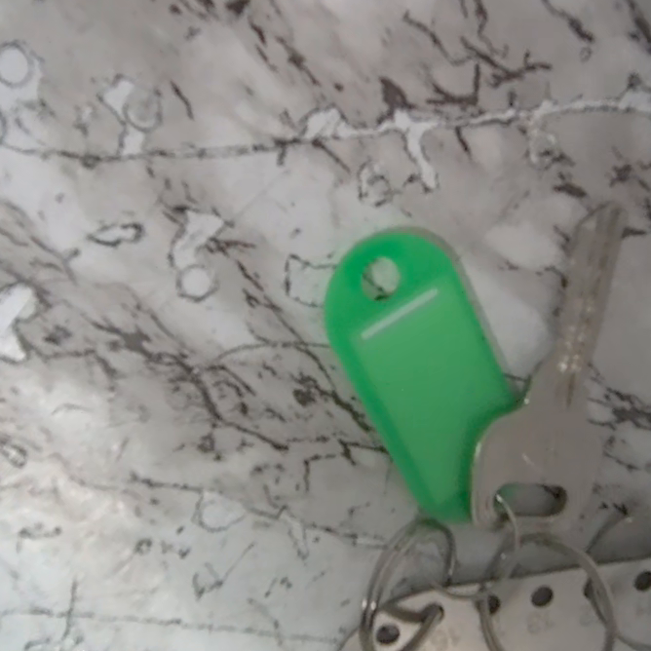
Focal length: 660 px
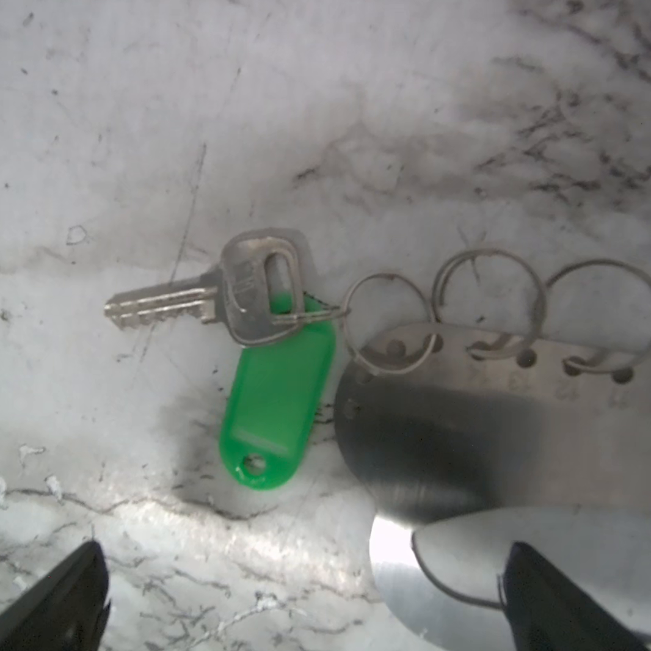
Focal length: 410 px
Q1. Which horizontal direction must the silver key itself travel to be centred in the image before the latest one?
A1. left

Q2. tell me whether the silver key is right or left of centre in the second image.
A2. left

